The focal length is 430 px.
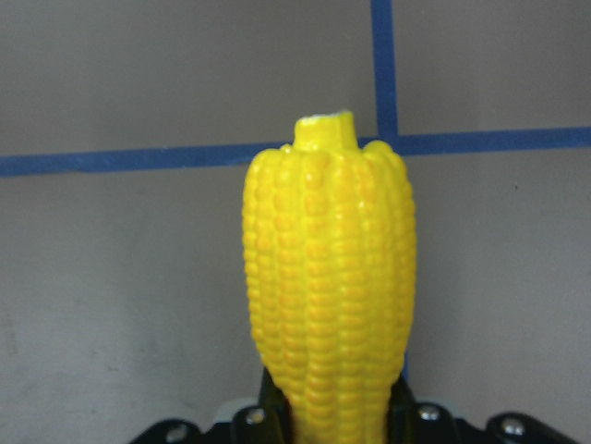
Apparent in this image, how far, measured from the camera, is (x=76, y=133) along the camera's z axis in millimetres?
196

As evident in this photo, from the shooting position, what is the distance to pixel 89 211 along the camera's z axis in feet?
0.657

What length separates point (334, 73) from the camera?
195 mm

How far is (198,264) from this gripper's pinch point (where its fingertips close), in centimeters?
8.4

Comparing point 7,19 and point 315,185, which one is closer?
point 315,185

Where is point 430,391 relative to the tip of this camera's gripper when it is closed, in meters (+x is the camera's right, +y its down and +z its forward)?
(0.056, 0.027, 0.056)

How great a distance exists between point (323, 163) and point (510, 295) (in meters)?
0.152

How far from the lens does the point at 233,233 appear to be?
20.4 centimetres

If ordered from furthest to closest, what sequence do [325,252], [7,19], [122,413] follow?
[122,413] > [7,19] > [325,252]

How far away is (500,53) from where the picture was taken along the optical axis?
7.71 inches

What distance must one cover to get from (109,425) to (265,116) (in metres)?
0.171

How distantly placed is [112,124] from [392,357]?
15.8 cm

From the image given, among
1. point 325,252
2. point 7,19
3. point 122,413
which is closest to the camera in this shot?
point 325,252

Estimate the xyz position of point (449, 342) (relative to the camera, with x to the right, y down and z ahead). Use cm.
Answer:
(7.6, 5.9, 21.4)

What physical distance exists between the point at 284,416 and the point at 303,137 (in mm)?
79

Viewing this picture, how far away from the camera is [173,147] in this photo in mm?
198

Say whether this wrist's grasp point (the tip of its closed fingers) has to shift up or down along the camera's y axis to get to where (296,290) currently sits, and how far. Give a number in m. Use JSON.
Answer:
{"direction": "up", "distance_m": 0.041}

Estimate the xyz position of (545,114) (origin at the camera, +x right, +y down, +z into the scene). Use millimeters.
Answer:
(116, -51, 200)

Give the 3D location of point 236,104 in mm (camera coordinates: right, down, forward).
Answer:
(-27, -55, 196)

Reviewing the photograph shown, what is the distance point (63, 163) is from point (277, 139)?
99mm

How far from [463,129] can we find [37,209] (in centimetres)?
20.2

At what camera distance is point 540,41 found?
196mm

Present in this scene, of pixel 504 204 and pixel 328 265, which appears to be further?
pixel 504 204

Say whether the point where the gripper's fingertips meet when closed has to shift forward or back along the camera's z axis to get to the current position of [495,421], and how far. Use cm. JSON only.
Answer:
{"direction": "back", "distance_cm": 5.4}

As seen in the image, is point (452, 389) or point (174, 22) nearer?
point (174, 22)

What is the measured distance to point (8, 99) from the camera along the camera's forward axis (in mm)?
193

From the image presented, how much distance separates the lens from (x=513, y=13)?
7.64 inches
